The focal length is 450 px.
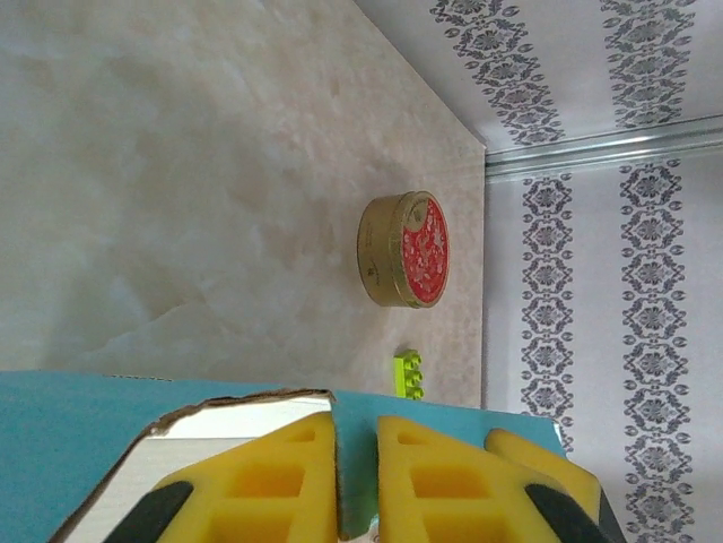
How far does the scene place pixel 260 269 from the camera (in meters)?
0.27

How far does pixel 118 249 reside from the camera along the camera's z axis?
0.19m

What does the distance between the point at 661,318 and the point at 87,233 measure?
25.60 inches

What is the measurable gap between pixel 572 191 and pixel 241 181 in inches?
22.28

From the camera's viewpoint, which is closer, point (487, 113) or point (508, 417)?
point (508, 417)

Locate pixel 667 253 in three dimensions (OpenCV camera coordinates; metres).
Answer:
(0.415, -0.028, 0.583)

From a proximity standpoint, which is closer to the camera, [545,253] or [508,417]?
[508,417]

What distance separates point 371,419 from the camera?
3.73 inches

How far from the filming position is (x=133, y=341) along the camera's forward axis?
0.20 metres

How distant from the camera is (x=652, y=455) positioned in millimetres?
560

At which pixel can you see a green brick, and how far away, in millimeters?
[408,373], 408 millimeters

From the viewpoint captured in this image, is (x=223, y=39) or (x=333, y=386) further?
(x=333, y=386)

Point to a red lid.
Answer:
[408,249]

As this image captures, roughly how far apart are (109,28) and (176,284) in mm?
117

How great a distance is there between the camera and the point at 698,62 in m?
0.46

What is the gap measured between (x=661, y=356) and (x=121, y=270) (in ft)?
2.08

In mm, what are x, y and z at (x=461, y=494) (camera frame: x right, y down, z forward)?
(18, 36, 72)

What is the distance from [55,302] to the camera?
0.17m

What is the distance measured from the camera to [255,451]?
73mm
